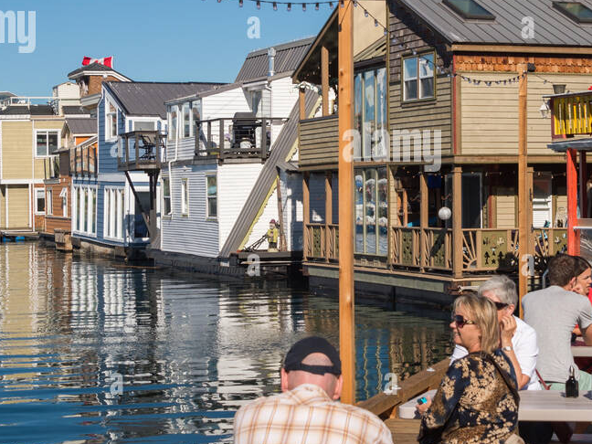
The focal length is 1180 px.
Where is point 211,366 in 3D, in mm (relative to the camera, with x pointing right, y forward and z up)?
(-1800, 25558, -3103)

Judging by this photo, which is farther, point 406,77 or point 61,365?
point 406,77

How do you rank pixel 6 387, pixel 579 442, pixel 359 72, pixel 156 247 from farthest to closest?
1. pixel 156 247
2. pixel 359 72
3. pixel 6 387
4. pixel 579 442

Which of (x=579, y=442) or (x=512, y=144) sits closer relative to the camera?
(x=579, y=442)

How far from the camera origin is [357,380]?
76.4 ft

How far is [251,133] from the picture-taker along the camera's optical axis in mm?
50771

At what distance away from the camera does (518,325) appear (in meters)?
9.14

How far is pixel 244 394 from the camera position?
855 inches

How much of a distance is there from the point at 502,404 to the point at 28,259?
2473 inches

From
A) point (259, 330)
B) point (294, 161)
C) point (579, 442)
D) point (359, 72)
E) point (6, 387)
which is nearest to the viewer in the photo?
point (579, 442)

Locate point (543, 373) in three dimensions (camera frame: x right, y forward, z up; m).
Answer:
(2.03, 9.58, -1.25)

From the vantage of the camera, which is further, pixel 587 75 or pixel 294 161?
pixel 294 161

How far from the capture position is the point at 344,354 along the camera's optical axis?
41.9 feet

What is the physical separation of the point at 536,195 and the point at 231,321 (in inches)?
382

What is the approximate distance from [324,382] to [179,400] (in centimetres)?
1635

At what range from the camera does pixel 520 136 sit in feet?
80.9

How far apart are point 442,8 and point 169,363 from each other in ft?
49.3

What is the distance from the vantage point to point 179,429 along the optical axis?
59.6ft

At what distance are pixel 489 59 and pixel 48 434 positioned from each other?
1957 cm

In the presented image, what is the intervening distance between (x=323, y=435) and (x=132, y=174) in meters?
61.2

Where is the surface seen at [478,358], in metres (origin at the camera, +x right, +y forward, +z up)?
(1.09, 6.99, -0.82)

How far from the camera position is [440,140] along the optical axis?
33938 mm

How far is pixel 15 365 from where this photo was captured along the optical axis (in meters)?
25.9
